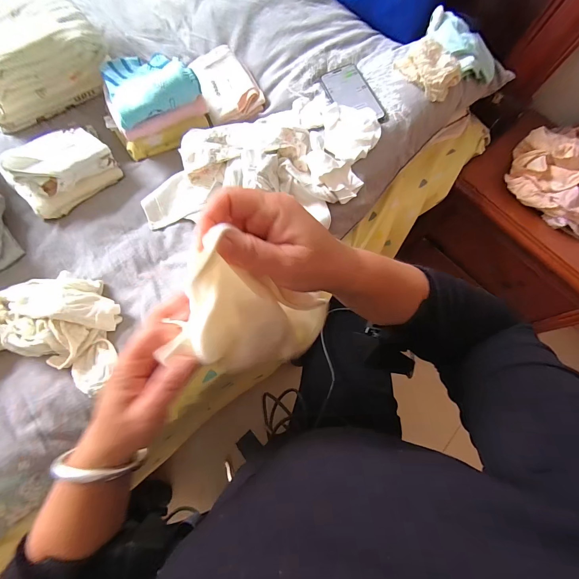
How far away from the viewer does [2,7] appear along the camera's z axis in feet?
1.657

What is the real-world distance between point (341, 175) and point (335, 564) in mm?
529

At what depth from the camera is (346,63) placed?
0.643 metres

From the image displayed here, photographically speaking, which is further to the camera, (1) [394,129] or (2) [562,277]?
(2) [562,277]

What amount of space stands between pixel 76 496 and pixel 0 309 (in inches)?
12.15

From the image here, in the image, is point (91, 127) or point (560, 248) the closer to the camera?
point (91, 127)

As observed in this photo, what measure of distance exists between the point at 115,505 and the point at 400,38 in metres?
0.949

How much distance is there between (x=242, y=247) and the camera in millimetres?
179

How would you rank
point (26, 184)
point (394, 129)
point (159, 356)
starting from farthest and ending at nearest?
1. point (394, 129)
2. point (26, 184)
3. point (159, 356)

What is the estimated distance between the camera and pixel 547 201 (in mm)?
666

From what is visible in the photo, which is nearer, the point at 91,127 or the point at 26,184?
the point at 26,184

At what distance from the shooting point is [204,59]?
643 mm

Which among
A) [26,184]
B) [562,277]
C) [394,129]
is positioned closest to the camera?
[26,184]

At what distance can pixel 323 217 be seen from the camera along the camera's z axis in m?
0.529

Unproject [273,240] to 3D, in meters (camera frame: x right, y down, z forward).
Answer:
(-0.011, -0.032, 0.195)

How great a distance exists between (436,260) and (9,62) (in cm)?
103.0

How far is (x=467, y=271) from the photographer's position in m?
0.859

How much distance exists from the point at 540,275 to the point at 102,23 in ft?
3.798

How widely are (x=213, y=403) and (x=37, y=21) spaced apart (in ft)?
2.543

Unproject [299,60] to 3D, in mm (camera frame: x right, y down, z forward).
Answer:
(21, -484, 635)

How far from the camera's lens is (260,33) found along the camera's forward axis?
65.4 centimetres

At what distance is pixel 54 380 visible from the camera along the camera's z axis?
1.299 ft

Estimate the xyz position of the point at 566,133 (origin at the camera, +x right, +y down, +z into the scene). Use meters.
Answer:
(0.724, -0.409, 0.785)
